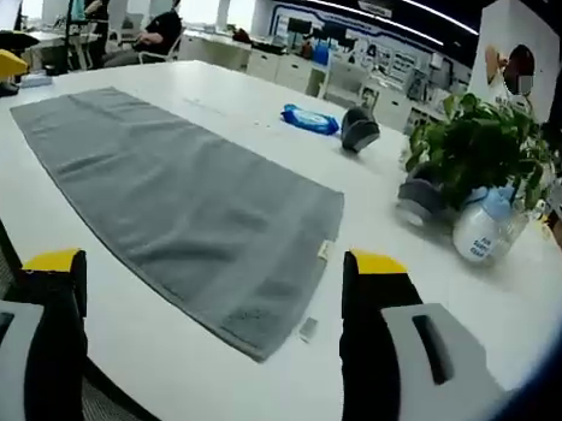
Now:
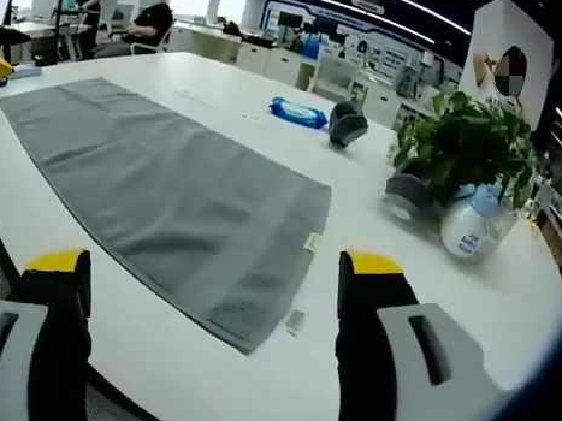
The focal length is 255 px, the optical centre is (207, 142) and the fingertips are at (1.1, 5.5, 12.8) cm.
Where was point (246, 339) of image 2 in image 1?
[260, 347]
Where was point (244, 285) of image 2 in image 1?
[260, 293]
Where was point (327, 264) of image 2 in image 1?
[337, 268]
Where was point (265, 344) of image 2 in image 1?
[278, 352]
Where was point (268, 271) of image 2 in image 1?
[284, 279]
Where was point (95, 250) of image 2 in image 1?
[105, 257]
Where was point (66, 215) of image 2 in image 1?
[80, 224]
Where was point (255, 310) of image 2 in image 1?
[269, 318]
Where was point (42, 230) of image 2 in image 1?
[55, 237]
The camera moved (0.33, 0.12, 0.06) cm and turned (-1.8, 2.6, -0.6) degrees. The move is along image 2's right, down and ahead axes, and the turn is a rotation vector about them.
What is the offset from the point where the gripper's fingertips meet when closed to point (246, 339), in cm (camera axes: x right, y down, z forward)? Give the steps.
Same point in image 1: (260, 347)
Lens distortion: too large to triangulate
Estimated depth ~ 17.9 cm
Right of the camera ~ 3.6 cm
Down from the camera ~ 18.0 cm
From the fingertips = (right, down, depth) - fingertips = (3.6, 18.0, 17.9) - (1.1, 5.5, 12.8) = (2.5, 12.5, 5.1) cm
Is that point where the fingertips would close? no
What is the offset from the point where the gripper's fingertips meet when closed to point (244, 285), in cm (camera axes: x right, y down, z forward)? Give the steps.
Same point in image 1: (260, 293)
Lens distortion: too large to triangulate
Estimated depth ~ 23.5 cm
Right of the camera ~ 3.9 cm
Down from the camera ~ 15.1 cm
From the fingertips = (right, down, depth) - fingertips = (3.9, 15.1, 23.5) - (1.1, 5.5, 12.8) = (2.8, 9.6, 10.7) cm
Is that point where the fingertips would close? no
